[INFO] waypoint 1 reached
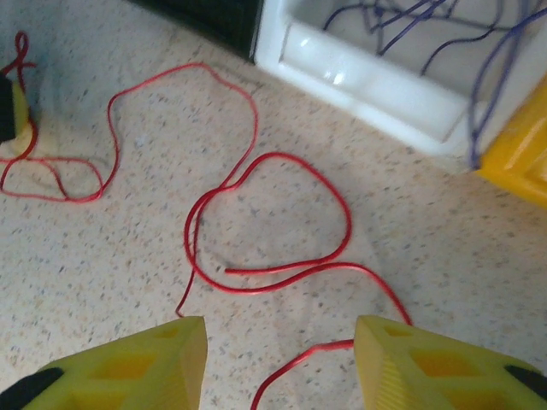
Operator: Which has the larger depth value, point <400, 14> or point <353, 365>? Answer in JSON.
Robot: {"answer": "point <400, 14>"}
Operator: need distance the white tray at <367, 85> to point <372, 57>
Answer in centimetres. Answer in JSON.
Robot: {"answer_cm": 1.2}
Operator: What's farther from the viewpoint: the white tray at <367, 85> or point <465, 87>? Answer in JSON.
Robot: {"answer": "point <465, 87>"}
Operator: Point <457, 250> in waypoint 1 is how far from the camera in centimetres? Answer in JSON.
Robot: {"answer_cm": 16.7}
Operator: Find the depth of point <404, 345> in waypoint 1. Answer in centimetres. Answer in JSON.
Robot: {"answer_cm": 7.1}
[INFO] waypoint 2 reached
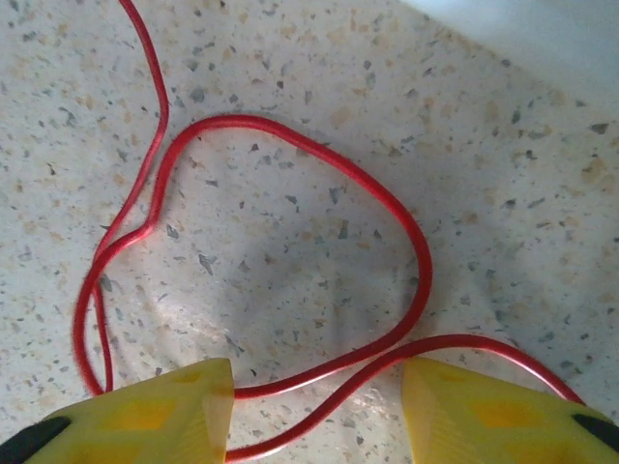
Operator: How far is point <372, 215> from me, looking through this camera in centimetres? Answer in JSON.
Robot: {"answer_cm": 8.8}
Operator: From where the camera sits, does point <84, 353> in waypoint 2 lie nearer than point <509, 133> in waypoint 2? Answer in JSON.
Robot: {"answer": false}
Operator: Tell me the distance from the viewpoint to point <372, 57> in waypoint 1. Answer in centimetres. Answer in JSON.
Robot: {"answer_cm": 15.1}
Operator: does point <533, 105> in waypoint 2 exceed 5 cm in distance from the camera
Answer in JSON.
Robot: {"answer": true}
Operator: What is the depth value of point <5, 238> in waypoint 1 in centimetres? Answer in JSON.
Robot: {"answer_cm": 22.3}
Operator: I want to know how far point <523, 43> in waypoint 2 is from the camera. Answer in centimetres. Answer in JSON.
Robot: {"answer_cm": 7.6}
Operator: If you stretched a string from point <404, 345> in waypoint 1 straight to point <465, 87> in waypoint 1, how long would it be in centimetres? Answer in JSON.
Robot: {"answer_cm": 16.4}
